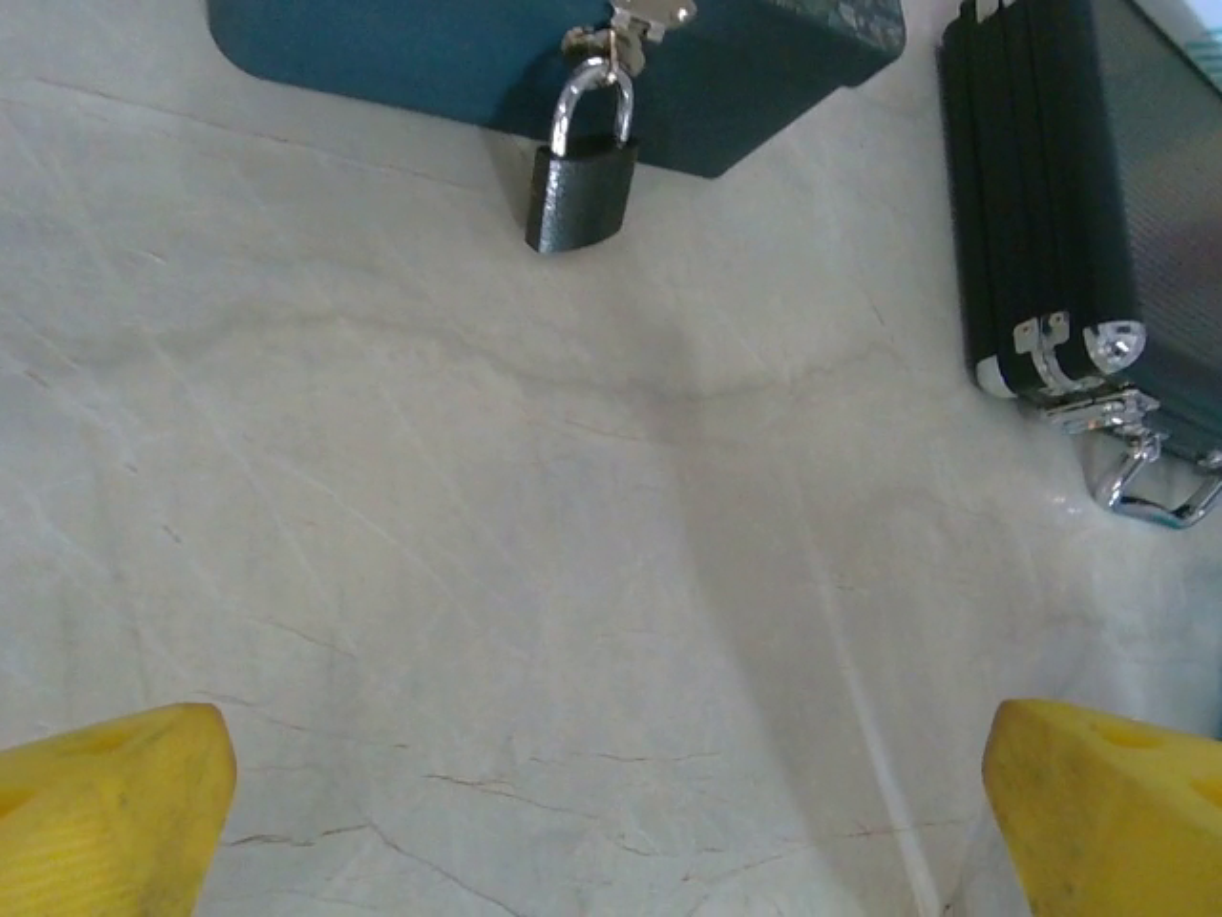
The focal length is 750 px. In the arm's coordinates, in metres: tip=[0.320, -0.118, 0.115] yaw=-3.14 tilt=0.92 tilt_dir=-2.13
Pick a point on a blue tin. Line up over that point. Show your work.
Blue tin: pixel (382, 58)
Going straight down, the gripper lands at: (360, 716)
Gap right in the image ≈ -0.017 m (measured in the arm's xy plane; from this camera angle, the point appears right of the landing spot)
Gap up in the image ≈ 0.153 m
Image right, in the arm's axes = (cos(yaw), sin(yaw)) = (cos(-3.14), sin(-3.14)) = (-1.000, -0.002)
Image up, in the arm's axes = (-sin(yaw), cos(yaw)) = (0.002, -1.000)
Move = gap right × image right + gap up × image up = -0.017 × (-1.000, -0.002) + 0.153 × (0.002, -1.000) = (0.017, -0.153) m
Target = tip + move = (0.320, -0.118) + (0.017, -0.153) = (0.337, -0.271) m
Distance to move = √(0.017² + (-0.153)²) = 0.154 m
Already lined up (within 0.02 m)? 0.154 ≥ 0.02, so no
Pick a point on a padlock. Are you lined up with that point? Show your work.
Padlock: pixel (579, 182)
Going straight down, the gripper lands at: (360, 716)
Gap right in the image ≈ 0.036 m
Gap up in the image ≈ 0.135 m
Image right, in the arm's axes = (cos(yaw), sin(yaw)) = (cos(-3.14), sin(-3.14)) = (-1.000, -0.002)
Image up, in the arm's axes = (-sin(yaw), cos(yaw)) = (0.002, -1.000)
Move = gap right × image right + gap up × image up = 0.036 × (-1.000, -0.002) + 0.135 × (0.002, -1.000) = (-0.036, -0.135) m
Target = tip + move = (0.320, -0.118) + (-0.036, -0.135) = (0.284, -0.253) m
Distance to move = √((-0.036)² + (-0.135)²) = 0.140 m
Lined up (within 0.02 m)? 0.140 ≥ 0.02, so no
